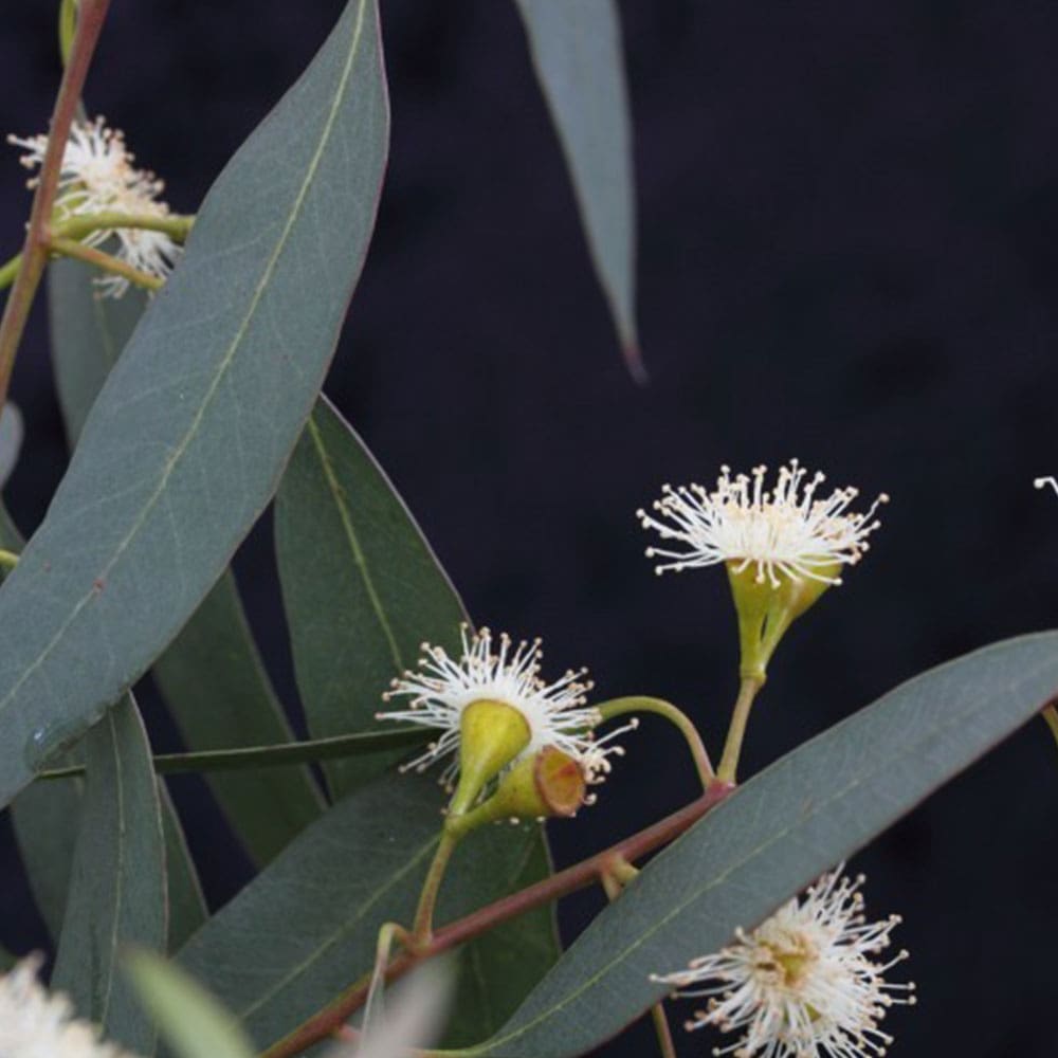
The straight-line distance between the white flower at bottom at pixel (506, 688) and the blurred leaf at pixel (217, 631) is 63 mm.
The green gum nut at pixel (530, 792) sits 217 mm from the camera.
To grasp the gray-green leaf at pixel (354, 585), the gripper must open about 13 mm.
